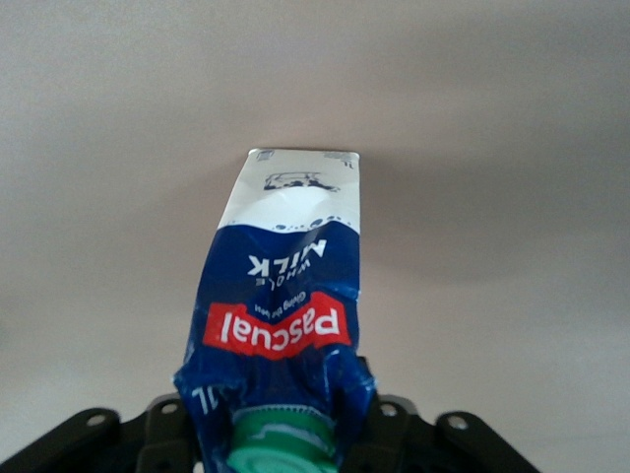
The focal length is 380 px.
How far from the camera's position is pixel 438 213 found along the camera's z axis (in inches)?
10.91

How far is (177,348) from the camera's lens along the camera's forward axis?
37.0cm

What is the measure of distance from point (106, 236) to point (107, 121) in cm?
9.7

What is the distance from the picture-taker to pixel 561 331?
0.329 metres

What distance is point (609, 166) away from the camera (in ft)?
0.824

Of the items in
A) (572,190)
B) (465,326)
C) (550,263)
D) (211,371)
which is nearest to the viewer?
(211,371)

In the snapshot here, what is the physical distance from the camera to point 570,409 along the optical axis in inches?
15.07

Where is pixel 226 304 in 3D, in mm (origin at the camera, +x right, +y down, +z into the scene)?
(-31, 23, 131)

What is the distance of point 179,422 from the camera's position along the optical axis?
10.9 cm

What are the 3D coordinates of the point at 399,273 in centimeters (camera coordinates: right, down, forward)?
(6.6, 2.8, 30.7)

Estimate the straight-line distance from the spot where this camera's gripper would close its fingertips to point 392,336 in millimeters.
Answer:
199

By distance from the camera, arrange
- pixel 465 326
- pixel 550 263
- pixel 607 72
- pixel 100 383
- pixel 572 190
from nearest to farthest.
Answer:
pixel 607 72, pixel 572 190, pixel 550 263, pixel 465 326, pixel 100 383

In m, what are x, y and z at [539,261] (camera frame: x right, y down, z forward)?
(0.173, 0.018, 0.293)

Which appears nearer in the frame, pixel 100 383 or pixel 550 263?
pixel 550 263

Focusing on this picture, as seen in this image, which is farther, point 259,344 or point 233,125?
point 233,125

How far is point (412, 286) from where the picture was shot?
0.313 m

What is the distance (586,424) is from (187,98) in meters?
0.485

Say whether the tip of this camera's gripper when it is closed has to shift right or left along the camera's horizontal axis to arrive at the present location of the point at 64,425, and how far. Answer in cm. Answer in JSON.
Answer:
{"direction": "left", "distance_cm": 6.1}

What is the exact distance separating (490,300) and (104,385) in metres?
0.401

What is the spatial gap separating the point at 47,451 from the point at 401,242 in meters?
0.242

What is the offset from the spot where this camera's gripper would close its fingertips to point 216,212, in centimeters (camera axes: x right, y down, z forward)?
(-6.6, -7.9, 12.4)

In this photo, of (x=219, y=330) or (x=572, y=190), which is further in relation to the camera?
(x=572, y=190)

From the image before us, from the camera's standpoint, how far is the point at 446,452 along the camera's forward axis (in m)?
0.101

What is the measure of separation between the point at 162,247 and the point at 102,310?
0.340 feet

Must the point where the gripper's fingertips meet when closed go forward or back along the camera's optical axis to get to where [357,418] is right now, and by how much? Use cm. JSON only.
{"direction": "back", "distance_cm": 5.4}

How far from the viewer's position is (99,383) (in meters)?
0.408

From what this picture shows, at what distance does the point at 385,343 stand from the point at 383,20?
0.851ft
